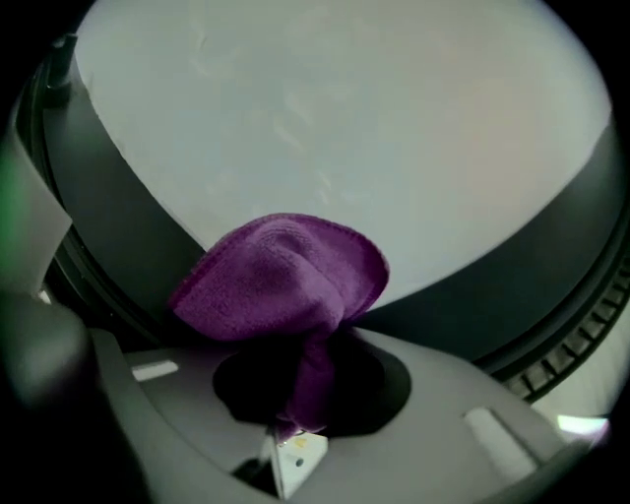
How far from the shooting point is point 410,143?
0.065 meters

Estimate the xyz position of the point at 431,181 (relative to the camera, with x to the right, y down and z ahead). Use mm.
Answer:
(73, -44, 75)

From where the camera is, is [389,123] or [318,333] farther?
[318,333]

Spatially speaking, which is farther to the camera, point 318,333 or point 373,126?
point 318,333

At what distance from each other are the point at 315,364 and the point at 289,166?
122 millimetres

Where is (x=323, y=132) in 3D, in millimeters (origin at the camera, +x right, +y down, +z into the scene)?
(4, -65, 69)

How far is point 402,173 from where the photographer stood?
7.5 centimetres

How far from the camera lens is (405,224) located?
0.090 metres

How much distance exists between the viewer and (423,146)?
65 mm

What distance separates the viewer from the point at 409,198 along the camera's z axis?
8.2 cm

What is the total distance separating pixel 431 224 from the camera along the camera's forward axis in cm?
8.8

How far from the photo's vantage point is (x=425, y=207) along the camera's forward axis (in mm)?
83

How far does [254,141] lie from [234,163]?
0.019m

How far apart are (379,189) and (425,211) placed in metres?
0.037

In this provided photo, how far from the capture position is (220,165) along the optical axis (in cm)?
7.8

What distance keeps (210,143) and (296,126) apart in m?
0.057
